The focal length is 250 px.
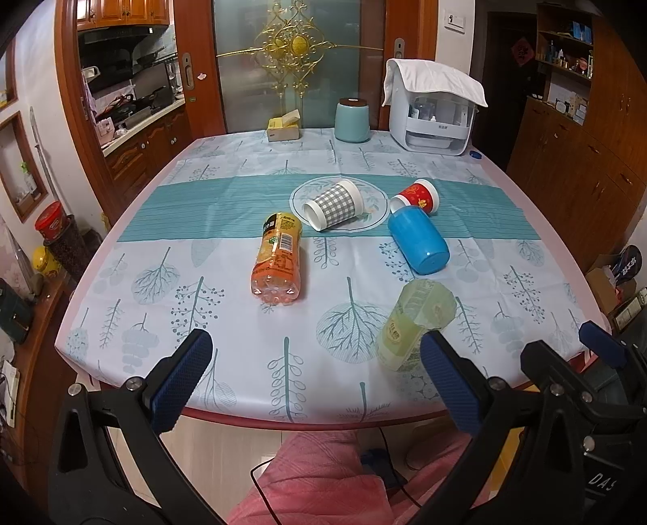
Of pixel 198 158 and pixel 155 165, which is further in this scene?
pixel 155 165

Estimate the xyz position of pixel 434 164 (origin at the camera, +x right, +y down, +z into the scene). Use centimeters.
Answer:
(36.0, -27.8, 67.0)

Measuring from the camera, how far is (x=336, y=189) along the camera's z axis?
1.395 feet

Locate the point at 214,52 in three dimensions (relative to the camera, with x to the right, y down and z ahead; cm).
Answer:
(-38.0, -75.1, 63.4)

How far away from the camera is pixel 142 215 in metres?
0.503

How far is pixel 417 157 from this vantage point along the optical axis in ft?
2.291

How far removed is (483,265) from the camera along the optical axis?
0.387 m

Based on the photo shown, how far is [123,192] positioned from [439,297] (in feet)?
5.776

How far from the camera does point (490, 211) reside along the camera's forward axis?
1.667ft

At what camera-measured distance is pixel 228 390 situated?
254 millimetres

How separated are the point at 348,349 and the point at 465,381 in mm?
236

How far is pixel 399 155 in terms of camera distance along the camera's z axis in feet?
2.293

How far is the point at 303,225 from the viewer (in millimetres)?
461

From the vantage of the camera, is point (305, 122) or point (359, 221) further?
point (305, 122)

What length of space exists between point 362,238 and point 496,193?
0.493m

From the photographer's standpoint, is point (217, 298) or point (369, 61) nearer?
point (217, 298)

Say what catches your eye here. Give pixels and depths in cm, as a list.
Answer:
- grey checked cup (336, 205): 41.6 cm
- teal canister (352, 121): 70.2 cm
- table (227, 414): 25.3 cm
- yellow tissue box (283, 127): 74.1 cm
- towel (438, 80): 53.3 cm
- pale green cup (415, 323): 20.0 cm

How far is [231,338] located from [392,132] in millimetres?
807
